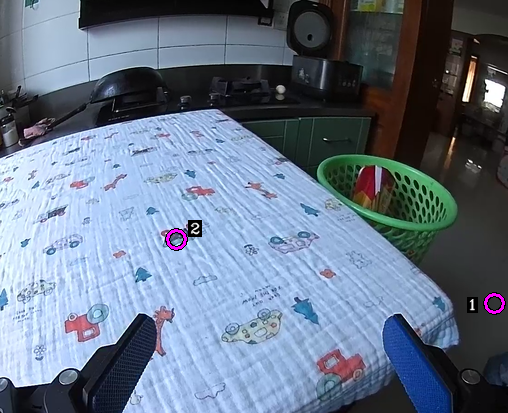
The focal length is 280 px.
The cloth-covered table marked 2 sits 0.29 metres from the camera.
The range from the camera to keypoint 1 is 1.10 metres.
